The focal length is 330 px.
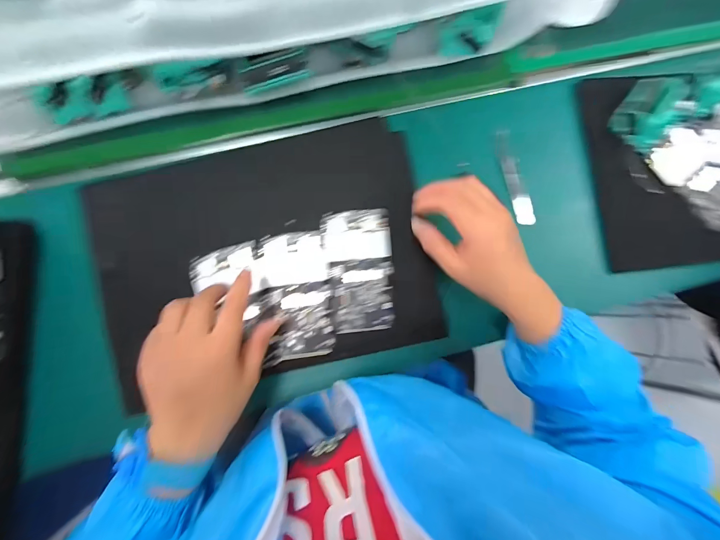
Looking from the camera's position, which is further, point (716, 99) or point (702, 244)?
point (702, 244)

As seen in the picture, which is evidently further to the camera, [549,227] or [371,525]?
[549,227]

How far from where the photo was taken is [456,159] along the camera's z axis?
0.40 metres

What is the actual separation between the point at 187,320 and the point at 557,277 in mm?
416

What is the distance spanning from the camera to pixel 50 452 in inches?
13.70

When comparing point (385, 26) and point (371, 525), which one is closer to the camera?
point (371, 525)

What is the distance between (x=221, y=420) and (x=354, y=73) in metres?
0.39

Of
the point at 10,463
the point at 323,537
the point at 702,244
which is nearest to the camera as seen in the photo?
the point at 323,537

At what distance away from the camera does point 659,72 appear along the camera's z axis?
15.65 inches

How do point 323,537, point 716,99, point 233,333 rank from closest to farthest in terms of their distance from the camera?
point 323,537 → point 233,333 → point 716,99

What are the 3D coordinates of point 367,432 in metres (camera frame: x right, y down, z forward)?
(0.005, 0.109, 0.222)

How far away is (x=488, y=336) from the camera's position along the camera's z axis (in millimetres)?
394

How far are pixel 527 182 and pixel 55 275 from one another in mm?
555

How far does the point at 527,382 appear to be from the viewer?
13.25 inches

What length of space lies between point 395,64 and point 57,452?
0.57 m

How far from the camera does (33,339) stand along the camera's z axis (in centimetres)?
34.4

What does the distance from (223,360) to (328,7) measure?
36.3cm

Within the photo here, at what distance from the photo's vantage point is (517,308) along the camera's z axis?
308 millimetres

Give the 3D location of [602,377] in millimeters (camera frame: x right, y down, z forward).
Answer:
(218, 96, 297)

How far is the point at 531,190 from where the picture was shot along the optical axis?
404 mm

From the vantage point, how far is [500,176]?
40.5 centimetres

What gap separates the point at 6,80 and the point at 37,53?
42 mm

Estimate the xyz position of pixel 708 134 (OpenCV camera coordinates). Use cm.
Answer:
(43.8, -17.0, 41.5)
